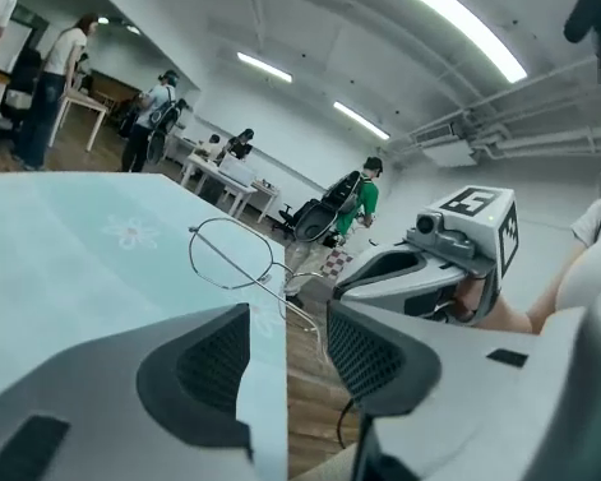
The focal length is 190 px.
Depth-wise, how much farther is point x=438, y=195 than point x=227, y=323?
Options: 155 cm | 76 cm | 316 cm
316 cm
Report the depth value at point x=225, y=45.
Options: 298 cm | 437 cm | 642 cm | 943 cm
298 cm
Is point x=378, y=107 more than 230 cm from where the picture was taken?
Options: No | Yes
Yes
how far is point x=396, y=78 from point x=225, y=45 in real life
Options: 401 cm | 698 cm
401 cm
